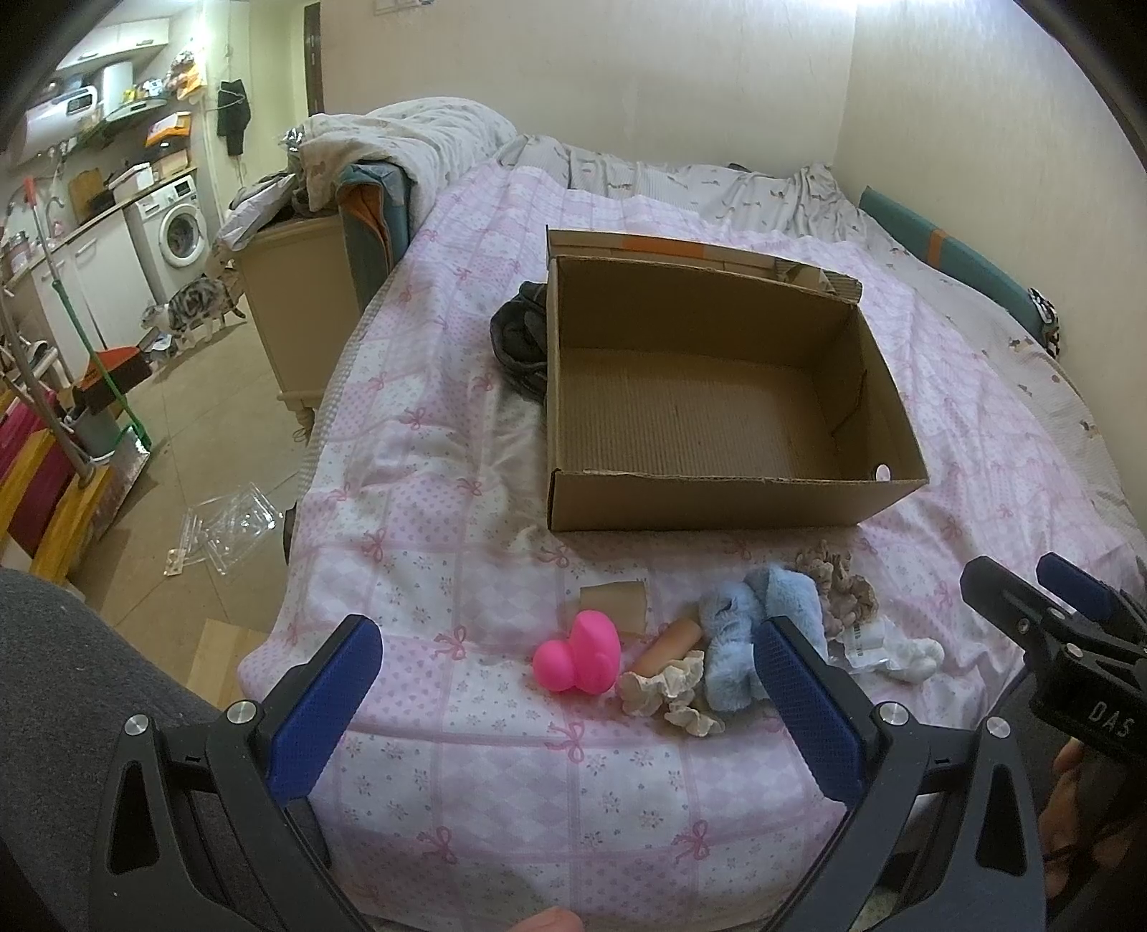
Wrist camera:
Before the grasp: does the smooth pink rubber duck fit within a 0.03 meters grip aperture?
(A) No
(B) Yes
A
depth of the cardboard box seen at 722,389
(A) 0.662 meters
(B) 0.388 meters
B
